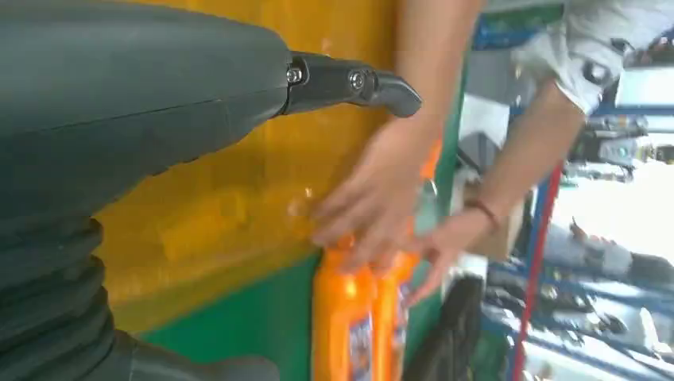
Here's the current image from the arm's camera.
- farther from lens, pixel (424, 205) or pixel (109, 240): pixel (424, 205)
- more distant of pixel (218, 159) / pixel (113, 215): pixel (218, 159)
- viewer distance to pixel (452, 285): 92 centimeters
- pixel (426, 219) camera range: 72 centimeters
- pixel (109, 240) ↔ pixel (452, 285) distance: 86 centimeters
